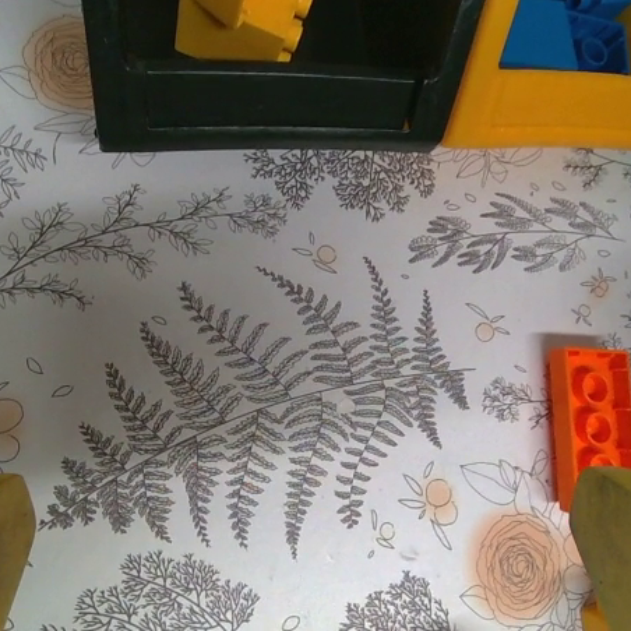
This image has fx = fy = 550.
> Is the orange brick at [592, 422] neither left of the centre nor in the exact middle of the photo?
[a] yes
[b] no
a
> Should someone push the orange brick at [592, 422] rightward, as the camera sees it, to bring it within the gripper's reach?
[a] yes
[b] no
b
